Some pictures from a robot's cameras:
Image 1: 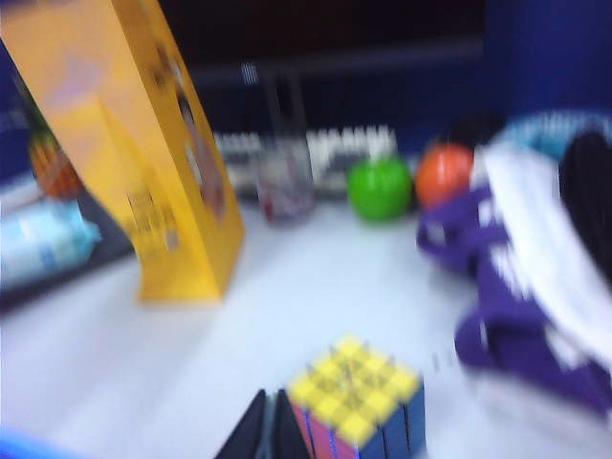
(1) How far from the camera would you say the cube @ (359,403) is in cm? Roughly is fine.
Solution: It's 23 cm away.
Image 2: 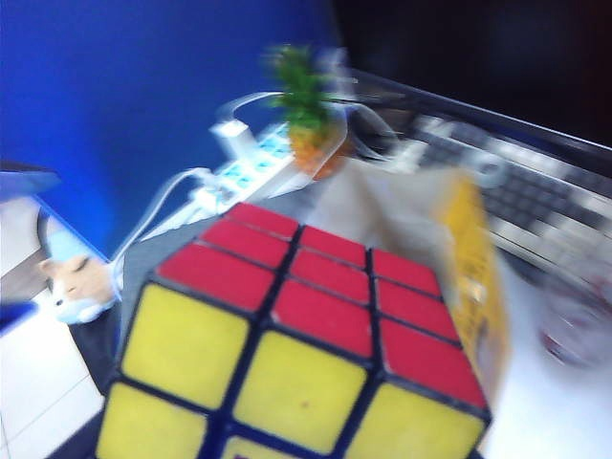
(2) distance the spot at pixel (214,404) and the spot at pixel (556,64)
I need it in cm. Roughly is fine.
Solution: Roughly 41 cm in a straight line.
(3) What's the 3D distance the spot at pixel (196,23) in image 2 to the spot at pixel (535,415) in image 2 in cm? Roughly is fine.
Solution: About 66 cm.
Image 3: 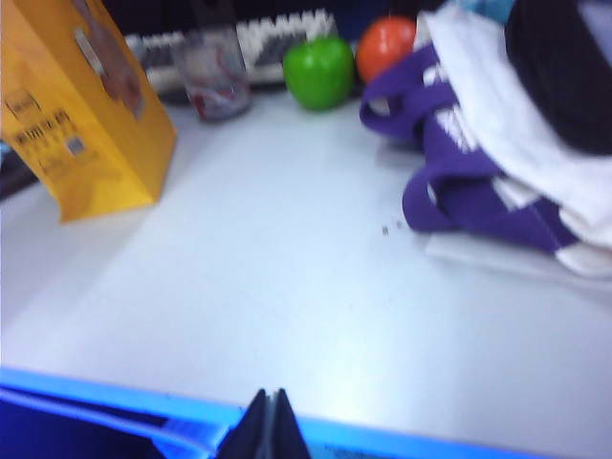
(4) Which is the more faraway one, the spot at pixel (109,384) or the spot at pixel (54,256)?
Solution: The spot at pixel (54,256), it's more distant.
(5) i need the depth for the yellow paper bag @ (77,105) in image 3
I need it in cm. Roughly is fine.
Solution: It's roughly 34 cm from the lens.
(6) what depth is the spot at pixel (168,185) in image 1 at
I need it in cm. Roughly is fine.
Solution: The spot at pixel (168,185) in image 1 sits about 39 cm away.
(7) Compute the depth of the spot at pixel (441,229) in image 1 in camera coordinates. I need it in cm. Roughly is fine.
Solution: It's 41 cm away.
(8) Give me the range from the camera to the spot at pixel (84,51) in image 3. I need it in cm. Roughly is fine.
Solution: The depth is 35 cm.
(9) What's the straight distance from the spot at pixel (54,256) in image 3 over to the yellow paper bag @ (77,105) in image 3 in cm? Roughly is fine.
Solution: It's about 13 cm.
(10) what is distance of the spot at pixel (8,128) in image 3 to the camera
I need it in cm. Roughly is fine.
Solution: About 34 cm.
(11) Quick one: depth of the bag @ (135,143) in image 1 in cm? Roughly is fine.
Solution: Close to 37 cm.
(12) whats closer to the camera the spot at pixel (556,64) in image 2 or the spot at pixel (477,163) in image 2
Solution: I'd say the spot at pixel (556,64) in image 2.
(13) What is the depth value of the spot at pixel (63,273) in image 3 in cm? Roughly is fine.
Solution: That's 35 cm.
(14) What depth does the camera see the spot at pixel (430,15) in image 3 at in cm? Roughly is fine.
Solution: 40 cm.
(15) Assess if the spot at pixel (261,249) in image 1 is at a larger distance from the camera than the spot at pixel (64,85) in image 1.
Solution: Yes.
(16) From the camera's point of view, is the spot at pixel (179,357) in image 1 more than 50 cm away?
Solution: No.
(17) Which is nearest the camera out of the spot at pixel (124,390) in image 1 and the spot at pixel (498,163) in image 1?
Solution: Closer: the spot at pixel (124,390) in image 1
